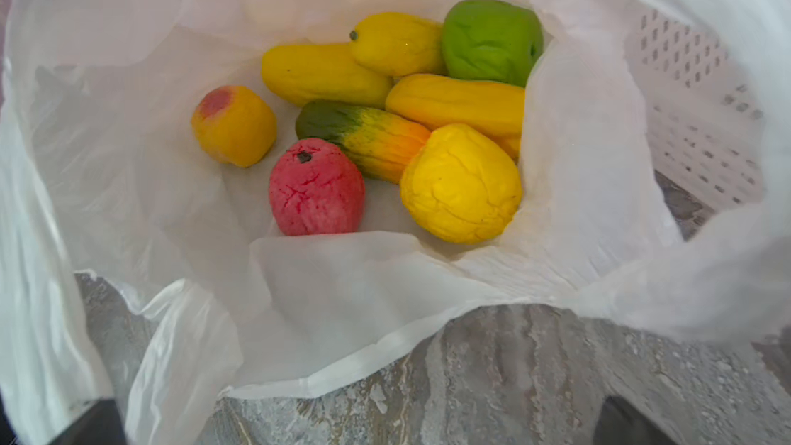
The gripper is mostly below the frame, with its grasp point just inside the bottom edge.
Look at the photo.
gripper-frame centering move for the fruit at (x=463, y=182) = 6.8 centimetres right; 5.8 centimetres down
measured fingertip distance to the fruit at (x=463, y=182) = 20.8 centimetres
